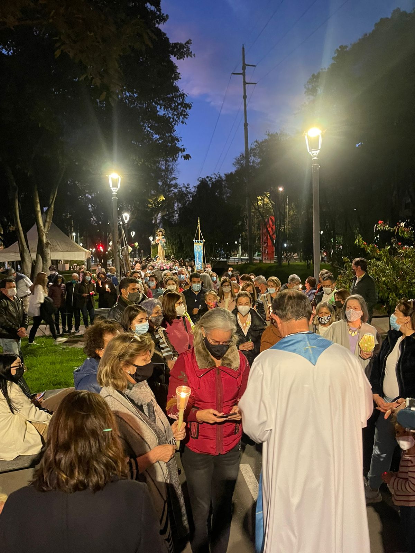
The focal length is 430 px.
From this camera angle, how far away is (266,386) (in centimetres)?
241

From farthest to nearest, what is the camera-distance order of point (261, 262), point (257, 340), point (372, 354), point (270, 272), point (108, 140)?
1. point (261, 262)
2. point (270, 272)
3. point (108, 140)
4. point (257, 340)
5. point (372, 354)

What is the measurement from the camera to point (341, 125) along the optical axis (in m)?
26.7

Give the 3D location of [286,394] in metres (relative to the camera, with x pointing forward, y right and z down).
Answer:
(2.37, 0.44, 0.66)

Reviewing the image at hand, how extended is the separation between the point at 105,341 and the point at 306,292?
24.9 ft

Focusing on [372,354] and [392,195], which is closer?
[372,354]

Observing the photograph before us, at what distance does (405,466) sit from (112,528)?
2.31 m

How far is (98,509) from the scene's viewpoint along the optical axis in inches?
62.5

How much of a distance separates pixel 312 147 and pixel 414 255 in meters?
3.37

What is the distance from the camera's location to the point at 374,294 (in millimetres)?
8438

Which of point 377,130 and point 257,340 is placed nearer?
point 257,340

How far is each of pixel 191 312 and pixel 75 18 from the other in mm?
5609

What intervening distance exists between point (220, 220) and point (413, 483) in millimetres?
42720

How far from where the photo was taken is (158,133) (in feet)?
72.4

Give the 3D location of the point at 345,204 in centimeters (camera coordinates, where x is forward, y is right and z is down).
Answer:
(2947, 955, -501)

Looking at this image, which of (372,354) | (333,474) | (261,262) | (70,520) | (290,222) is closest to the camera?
(70,520)

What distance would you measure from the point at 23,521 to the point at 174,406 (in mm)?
1880

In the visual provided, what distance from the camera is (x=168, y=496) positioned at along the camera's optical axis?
3.03m

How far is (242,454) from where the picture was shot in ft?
17.4

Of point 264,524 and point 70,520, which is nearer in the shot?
point 70,520

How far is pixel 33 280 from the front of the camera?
23.4 metres

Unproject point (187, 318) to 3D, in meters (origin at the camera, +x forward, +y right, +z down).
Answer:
(6.55, -0.31, 0.64)

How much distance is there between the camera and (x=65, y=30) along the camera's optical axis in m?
5.68
